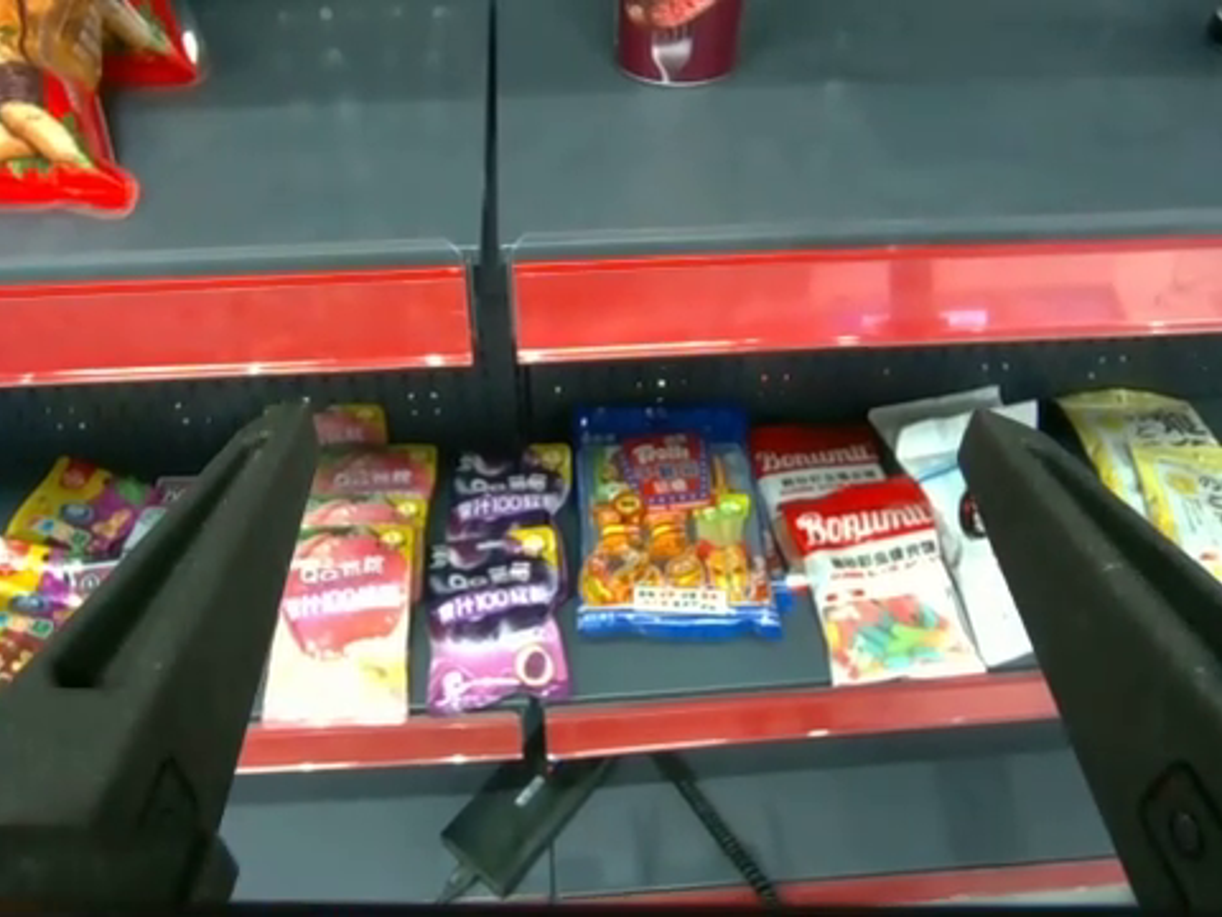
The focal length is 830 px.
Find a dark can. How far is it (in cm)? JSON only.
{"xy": [665, 36], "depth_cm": 39.4}
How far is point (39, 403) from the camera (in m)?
0.767
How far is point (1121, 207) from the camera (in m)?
0.323
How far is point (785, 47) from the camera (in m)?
0.439
